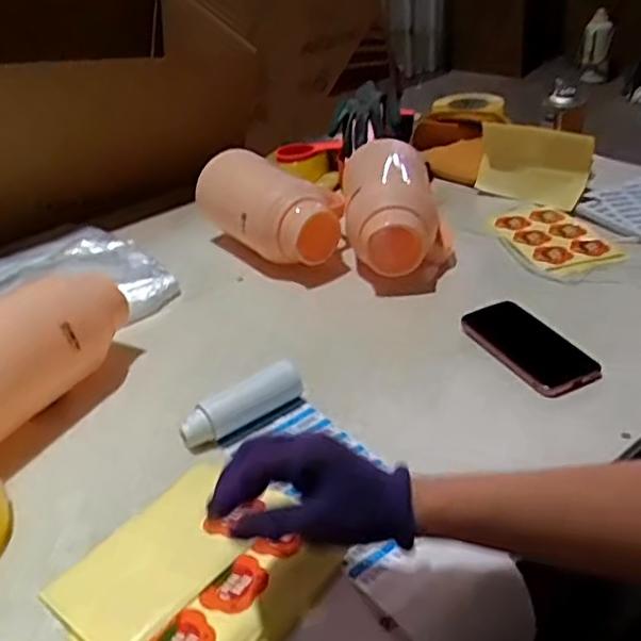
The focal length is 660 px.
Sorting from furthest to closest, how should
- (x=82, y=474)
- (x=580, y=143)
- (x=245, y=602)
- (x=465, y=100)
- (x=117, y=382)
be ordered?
(x=465, y=100) → (x=580, y=143) → (x=117, y=382) → (x=82, y=474) → (x=245, y=602)

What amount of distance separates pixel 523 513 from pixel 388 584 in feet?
0.428

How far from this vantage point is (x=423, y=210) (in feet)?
2.946

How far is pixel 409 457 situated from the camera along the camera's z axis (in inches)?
28.32

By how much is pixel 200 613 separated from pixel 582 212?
0.835 metres

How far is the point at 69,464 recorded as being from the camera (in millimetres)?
681

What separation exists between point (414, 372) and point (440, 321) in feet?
0.306

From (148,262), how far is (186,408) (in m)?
0.316

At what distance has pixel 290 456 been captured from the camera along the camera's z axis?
1.478ft

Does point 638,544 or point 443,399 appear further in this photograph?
point 443,399

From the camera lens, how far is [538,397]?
70.6 cm

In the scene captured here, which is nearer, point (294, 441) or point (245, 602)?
point (294, 441)

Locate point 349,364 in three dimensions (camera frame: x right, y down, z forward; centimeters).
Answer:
(3.4, 5.2, 78.0)

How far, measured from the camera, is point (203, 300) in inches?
36.65

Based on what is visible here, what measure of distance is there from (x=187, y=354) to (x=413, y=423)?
28.9cm

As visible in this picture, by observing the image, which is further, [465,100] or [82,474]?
[465,100]

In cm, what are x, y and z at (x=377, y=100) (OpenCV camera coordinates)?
(10.2, -39.4, 119.0)

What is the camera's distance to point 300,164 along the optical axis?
1.269 meters

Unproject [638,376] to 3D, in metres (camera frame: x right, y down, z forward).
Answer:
(0.345, 0.061, 0.719)

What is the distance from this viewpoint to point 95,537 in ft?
2.006

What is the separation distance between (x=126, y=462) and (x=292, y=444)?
0.985 feet

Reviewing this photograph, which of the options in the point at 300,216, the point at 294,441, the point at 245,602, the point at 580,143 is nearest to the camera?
the point at 294,441

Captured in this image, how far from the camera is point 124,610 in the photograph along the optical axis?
0.577 meters
